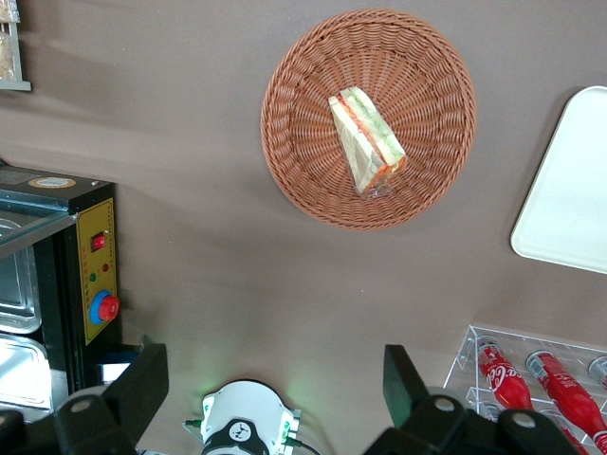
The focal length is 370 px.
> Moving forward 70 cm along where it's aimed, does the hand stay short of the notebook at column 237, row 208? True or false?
I can't answer that: there isn't a notebook in the photo.
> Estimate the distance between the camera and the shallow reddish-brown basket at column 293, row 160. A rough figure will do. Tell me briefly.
It's 56 cm away.
